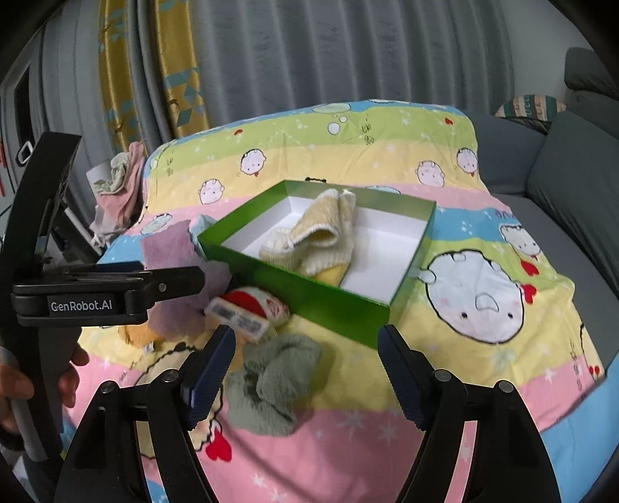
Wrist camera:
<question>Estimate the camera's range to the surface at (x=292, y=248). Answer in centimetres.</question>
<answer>23.0cm.</answer>
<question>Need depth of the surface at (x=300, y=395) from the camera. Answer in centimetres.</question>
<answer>15.1cm.</answer>
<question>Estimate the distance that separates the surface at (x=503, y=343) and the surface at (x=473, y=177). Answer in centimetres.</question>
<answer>47.6cm.</answer>
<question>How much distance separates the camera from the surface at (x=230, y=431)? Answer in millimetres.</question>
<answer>156mm.</answer>
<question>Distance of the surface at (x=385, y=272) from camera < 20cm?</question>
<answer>No.</answer>
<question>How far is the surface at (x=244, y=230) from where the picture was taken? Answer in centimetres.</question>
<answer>36.4cm.</answer>
